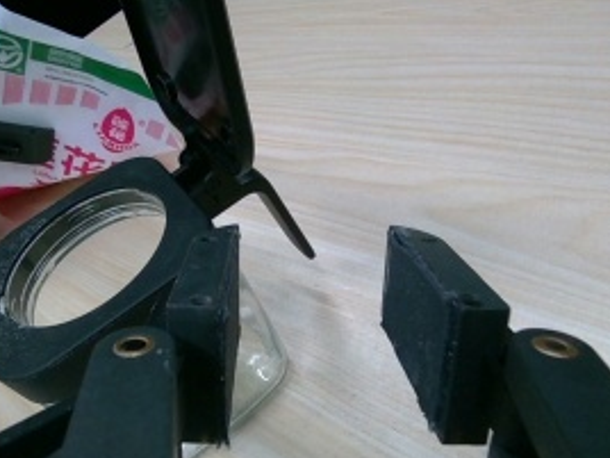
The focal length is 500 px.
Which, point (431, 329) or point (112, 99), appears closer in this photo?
point (431, 329)

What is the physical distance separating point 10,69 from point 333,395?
23.4 centimetres

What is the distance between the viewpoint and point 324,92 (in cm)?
33.1

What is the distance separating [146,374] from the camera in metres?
0.06

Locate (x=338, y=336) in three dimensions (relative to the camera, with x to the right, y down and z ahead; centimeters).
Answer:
(1.3, 4.3, 20.1)

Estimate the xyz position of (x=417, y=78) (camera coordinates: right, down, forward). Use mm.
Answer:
(69, -93, 313)

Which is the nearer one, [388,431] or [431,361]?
[431,361]

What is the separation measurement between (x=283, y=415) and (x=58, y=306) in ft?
0.49

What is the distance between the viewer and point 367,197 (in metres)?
0.25

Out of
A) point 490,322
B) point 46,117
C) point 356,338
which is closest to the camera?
point 490,322

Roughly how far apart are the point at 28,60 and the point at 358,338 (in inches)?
8.78

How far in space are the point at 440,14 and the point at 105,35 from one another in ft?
1.27

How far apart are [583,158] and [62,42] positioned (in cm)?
26.5

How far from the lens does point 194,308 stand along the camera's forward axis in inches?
2.75

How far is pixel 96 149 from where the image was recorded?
0.29m

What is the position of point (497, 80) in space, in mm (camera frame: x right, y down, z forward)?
(108, -84, 288)

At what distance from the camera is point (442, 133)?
0.27m

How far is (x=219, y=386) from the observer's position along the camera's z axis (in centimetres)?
7.2

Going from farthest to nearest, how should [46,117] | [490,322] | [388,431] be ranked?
[46,117], [388,431], [490,322]

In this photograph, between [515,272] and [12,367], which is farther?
[515,272]

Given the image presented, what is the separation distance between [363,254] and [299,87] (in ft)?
0.54

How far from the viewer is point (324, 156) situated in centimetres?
28.4

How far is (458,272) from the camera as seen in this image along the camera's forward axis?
0.08 meters
